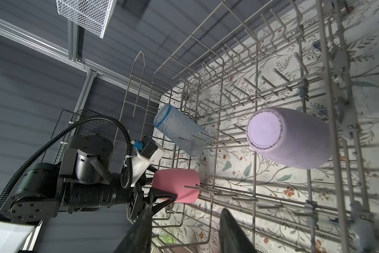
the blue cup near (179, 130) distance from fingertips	30.3 centimeters.
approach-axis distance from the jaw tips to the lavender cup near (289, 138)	8.8 centimeters.
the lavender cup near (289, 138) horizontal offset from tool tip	Right by 11.0 centimeters.
